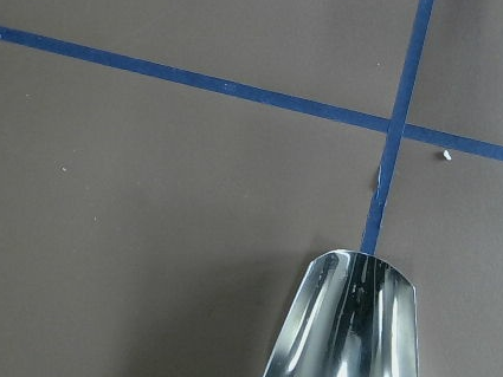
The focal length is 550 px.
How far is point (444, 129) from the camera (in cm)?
38.1
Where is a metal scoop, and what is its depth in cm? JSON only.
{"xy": [340, 361], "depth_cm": 33.6}
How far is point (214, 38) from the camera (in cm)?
38.7
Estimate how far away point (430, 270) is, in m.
0.369
